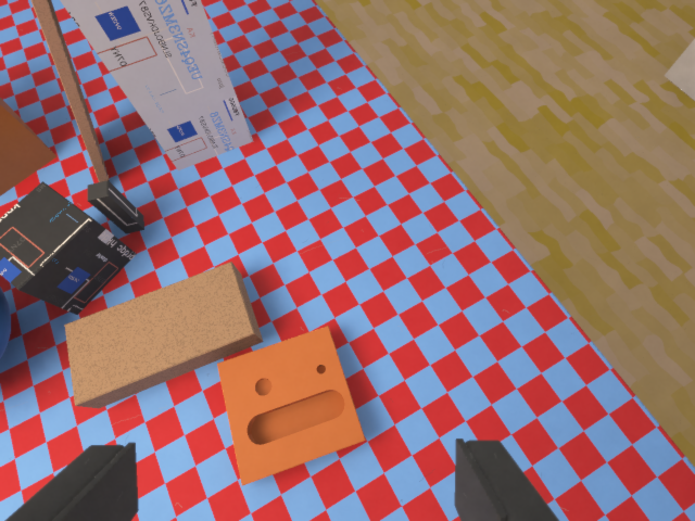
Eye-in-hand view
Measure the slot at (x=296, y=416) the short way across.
0.7 inches
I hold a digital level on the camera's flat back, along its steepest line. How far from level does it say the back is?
24°
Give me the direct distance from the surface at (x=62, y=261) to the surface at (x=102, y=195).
2.0 inches
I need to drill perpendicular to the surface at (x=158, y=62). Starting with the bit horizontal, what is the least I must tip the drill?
0°
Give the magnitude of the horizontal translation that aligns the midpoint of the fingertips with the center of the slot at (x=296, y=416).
1.3 inches
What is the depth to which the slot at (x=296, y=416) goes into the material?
0.4 inches
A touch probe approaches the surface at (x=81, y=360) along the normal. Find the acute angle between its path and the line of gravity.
0°
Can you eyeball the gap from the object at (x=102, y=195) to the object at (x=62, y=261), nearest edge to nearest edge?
0.3 inches
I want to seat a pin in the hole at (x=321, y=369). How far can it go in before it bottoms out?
0.2 inches
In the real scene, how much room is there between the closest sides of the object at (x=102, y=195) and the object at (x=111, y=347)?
2.8 inches
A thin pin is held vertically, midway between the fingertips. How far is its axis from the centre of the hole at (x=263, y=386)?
2.5 inches
